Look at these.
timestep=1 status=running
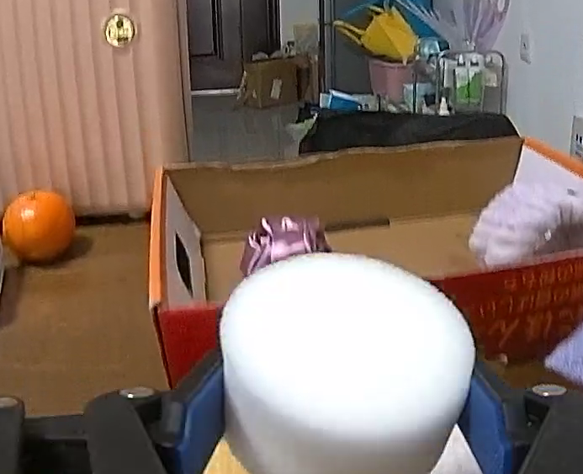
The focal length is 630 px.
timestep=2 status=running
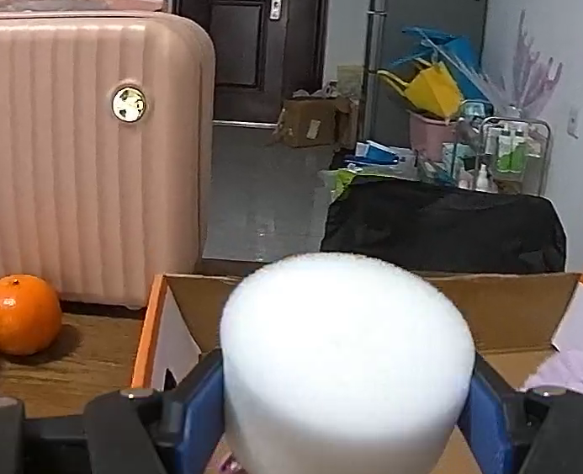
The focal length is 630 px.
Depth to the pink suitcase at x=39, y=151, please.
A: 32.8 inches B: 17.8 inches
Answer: B
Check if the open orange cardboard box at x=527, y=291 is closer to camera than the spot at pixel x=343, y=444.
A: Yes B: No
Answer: B
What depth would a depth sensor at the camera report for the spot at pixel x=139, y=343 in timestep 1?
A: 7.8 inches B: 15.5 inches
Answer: B
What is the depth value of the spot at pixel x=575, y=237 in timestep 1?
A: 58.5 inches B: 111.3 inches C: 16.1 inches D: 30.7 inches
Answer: C
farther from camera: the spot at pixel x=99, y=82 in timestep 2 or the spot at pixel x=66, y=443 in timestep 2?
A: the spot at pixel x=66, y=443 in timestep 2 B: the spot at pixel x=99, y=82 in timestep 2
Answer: B
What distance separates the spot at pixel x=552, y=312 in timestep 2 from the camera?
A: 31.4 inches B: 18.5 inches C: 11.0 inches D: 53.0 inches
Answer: B
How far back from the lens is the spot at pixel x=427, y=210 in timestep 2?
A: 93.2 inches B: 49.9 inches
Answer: B
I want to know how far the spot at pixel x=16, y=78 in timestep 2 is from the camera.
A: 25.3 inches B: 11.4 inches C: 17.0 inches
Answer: C
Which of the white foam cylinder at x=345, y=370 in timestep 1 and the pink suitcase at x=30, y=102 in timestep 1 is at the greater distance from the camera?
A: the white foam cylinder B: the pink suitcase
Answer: B
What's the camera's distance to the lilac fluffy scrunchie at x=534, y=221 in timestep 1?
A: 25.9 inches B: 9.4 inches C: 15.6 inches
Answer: C
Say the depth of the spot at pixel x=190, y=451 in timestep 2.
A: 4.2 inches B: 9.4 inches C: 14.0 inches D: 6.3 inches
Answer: A
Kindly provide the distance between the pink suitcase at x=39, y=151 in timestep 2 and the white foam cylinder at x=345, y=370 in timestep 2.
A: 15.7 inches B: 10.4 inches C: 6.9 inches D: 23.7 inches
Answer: A
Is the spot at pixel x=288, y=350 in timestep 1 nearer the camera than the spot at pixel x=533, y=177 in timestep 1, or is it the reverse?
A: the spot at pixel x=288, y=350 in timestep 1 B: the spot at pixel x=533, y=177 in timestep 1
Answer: A
